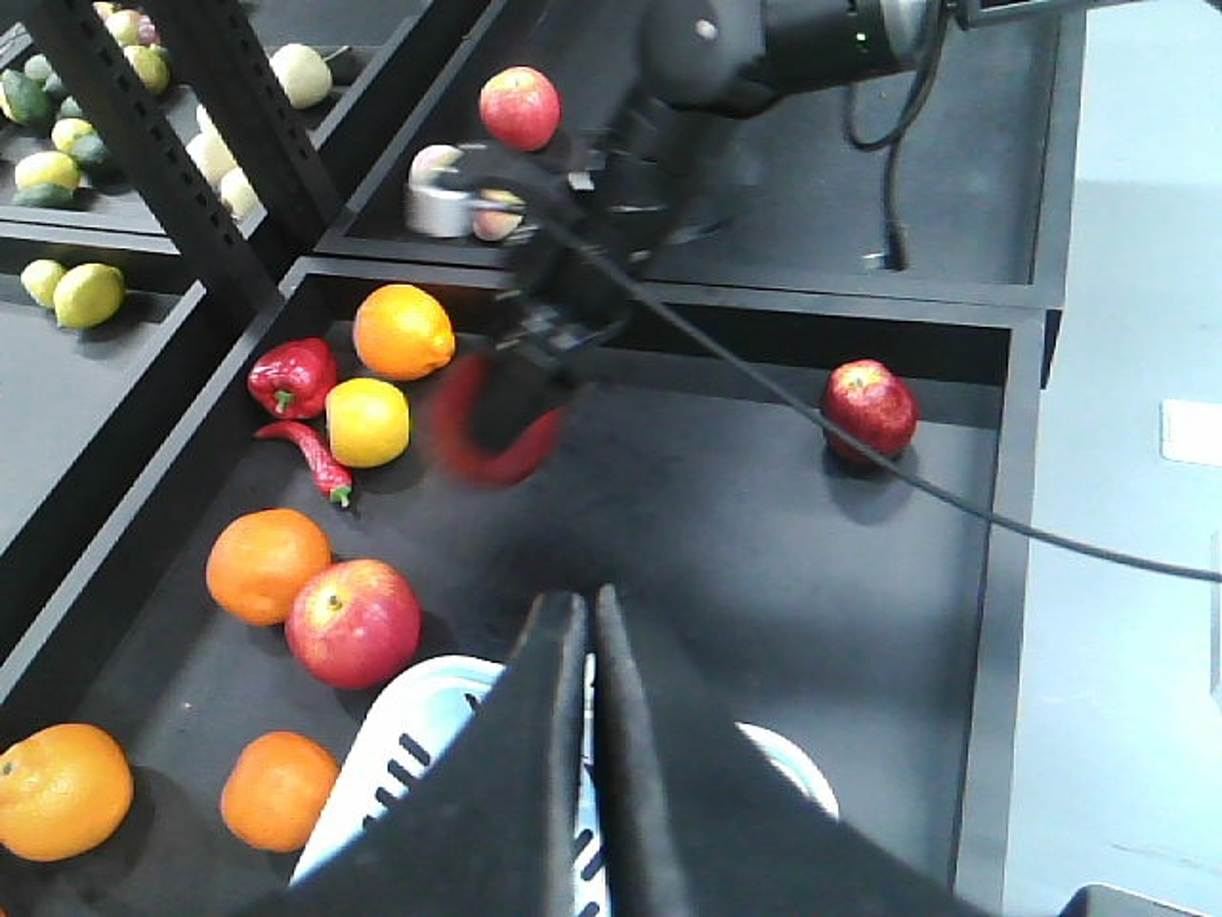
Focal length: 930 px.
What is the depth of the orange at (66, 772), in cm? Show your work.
Real size ~ 9.1 cm
Endpoints: (66, 725), (66, 856)
Size in pixels = 856 - 725 = 131 px
Distance from the camera = focal length * real size / size in pixels = 930 * 9.1 / 131 = 64.6 cm
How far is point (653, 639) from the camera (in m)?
0.102
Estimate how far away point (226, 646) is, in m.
0.802
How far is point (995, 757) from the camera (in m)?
0.550
